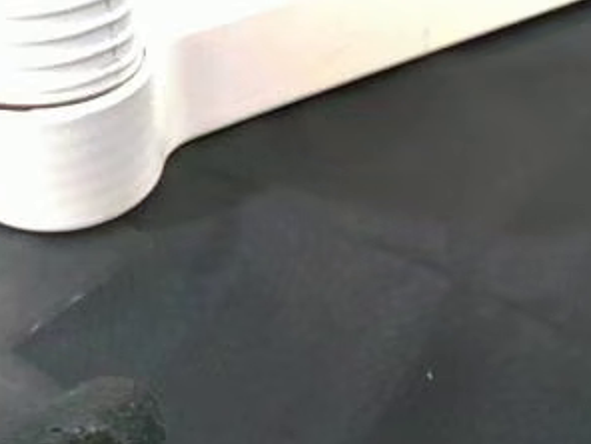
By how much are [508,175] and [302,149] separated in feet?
0.212

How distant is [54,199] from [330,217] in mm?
74

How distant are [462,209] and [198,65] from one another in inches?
3.41

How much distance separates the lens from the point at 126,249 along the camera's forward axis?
220mm

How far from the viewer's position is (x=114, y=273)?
214 millimetres

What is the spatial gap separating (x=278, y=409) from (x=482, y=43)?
0.175 m

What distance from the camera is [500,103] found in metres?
0.281

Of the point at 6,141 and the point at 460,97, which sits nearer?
the point at 6,141

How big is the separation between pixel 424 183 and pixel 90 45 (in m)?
0.104

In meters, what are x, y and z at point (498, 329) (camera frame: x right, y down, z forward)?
(0.053, 0.028, 0.211)

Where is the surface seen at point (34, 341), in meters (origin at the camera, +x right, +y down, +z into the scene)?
(-0.061, 0.028, 0.197)

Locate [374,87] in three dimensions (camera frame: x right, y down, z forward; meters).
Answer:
(0.027, -0.045, 0.283)

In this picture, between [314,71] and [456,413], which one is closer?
[456,413]

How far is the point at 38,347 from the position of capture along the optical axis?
0.196 m

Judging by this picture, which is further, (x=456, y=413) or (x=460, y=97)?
(x=460, y=97)

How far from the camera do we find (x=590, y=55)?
305 mm

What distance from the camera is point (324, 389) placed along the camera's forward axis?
0.194 metres

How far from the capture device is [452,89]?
28.5 centimetres

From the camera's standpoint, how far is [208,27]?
24.1cm

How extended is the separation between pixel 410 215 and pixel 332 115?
50 millimetres

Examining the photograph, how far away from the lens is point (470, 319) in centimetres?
21.3
